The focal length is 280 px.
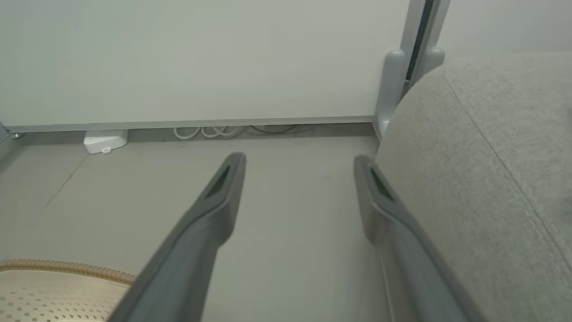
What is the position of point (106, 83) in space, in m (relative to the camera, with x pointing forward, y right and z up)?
(0.591, -0.379, 0.164)

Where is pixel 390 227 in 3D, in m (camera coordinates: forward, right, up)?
(0.073, 0.028, -0.018)

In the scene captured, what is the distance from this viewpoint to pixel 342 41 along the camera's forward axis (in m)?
0.51

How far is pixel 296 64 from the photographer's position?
54.9 cm

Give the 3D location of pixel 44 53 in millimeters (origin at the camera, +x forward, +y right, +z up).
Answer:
(544, -479, 213)

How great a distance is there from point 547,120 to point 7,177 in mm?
982

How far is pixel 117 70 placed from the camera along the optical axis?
0.57m

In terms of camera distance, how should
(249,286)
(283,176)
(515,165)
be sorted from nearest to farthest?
1. (515,165)
2. (249,286)
3. (283,176)

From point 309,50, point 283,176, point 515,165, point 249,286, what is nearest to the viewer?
point 515,165

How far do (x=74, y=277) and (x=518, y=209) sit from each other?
0.45 meters

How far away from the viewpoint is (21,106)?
63.8cm

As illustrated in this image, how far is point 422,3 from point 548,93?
348 mm

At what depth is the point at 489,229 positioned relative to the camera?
0.538 ft

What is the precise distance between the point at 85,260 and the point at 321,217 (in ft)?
1.41

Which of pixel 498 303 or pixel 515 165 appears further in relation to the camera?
pixel 515 165

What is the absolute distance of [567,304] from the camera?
0.387 ft

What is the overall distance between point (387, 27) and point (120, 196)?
0.64 meters

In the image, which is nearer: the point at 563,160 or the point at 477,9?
the point at 563,160

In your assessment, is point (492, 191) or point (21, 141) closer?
point (492, 191)

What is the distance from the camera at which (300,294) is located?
1.457 ft

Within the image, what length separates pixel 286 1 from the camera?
0.47 metres

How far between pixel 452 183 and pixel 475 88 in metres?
0.10

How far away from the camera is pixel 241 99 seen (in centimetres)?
61.3
